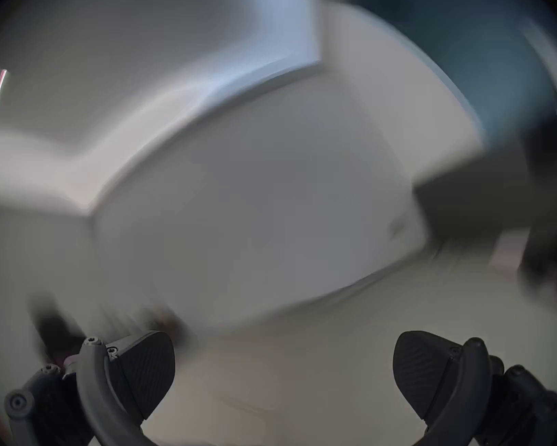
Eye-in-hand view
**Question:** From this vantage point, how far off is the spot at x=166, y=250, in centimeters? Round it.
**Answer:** roughly 153 cm

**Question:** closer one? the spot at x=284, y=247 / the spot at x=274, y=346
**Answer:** the spot at x=274, y=346

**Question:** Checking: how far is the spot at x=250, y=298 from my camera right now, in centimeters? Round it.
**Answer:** roughly 144 cm

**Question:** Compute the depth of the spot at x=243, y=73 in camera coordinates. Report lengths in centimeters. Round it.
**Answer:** roughly 151 cm

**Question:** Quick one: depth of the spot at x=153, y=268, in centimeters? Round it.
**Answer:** roughly 153 cm

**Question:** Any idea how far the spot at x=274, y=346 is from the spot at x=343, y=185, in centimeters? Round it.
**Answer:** roughly 121 cm

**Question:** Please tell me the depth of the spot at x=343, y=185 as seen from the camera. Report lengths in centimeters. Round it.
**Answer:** roughly 144 cm

